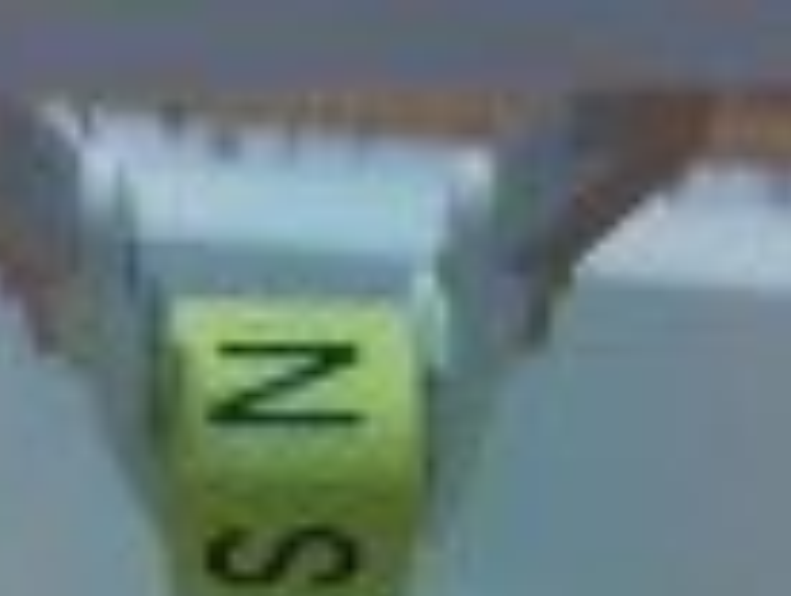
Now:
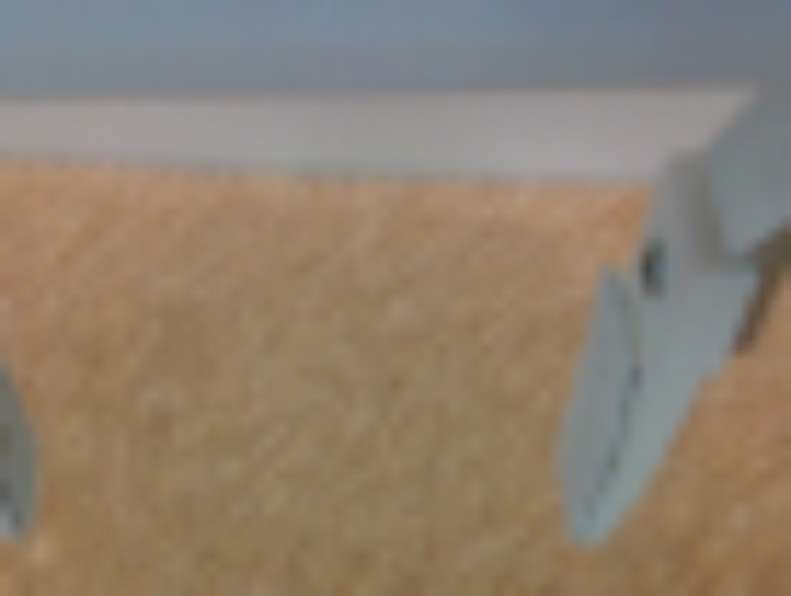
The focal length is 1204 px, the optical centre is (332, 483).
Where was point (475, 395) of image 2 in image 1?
out of view
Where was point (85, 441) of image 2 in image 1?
out of view
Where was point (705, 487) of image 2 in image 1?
out of view
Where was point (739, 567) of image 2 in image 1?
out of view
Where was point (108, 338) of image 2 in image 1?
out of view
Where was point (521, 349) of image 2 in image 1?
out of view
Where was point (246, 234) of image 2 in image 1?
out of view
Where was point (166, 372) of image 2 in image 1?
out of view
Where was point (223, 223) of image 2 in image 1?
out of view
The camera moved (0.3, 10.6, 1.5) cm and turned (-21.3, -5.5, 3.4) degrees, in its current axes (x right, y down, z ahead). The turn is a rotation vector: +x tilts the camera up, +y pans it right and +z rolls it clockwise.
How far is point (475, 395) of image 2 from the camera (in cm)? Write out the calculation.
Match in image 1: out of view, so can't triangulate
Estimated depth: about 34.8 cm
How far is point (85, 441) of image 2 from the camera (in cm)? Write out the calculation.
Match in image 1: out of view, so can't triangulate
Estimated depth: about 34.2 cm
